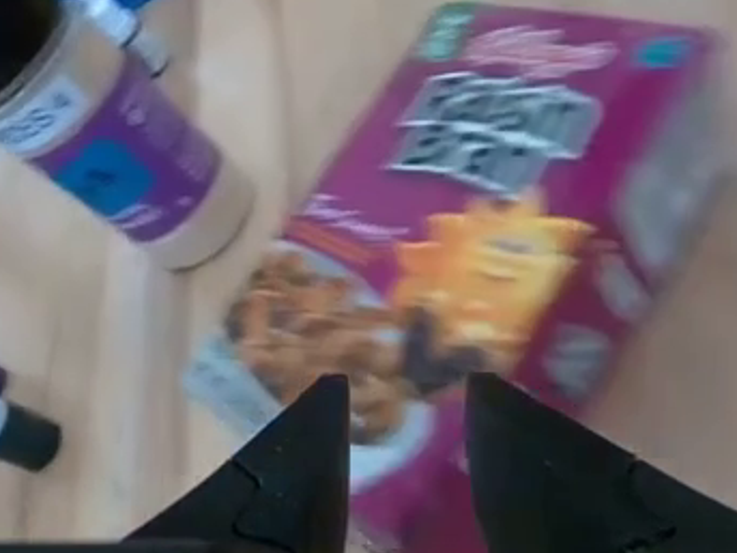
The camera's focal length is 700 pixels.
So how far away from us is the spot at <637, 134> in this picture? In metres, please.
0.137m
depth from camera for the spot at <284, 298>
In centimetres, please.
16.0cm
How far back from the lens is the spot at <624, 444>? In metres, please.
0.151m
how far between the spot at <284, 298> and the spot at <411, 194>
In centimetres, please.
3.7cm
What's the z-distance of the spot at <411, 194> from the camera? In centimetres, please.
15.7cm
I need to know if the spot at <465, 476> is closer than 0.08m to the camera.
no
